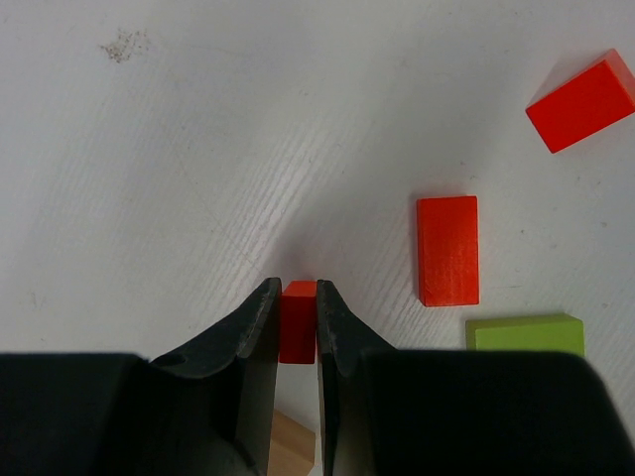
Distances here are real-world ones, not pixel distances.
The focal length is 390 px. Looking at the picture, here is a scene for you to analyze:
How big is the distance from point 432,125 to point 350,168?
4.3cm

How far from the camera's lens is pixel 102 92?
0.605 ft

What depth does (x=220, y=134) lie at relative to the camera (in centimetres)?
18.4

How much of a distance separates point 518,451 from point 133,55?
212 millimetres

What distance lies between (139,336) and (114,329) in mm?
13

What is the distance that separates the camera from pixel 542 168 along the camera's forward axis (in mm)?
181

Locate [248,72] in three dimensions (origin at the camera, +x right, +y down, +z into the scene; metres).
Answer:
(-0.030, -0.080, 0.181)

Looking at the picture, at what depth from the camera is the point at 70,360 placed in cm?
3.3

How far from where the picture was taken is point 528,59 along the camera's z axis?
177mm

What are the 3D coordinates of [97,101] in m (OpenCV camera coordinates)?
(-0.104, -0.069, 0.185)

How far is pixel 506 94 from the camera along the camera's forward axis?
17.8cm

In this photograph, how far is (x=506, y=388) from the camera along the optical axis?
0.031 meters

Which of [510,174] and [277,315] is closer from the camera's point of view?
[277,315]

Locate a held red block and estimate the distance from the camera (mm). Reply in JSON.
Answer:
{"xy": [299, 330], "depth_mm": 131}

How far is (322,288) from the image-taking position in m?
0.131

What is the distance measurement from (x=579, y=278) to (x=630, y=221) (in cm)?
3.5

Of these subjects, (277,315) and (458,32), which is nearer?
(277,315)
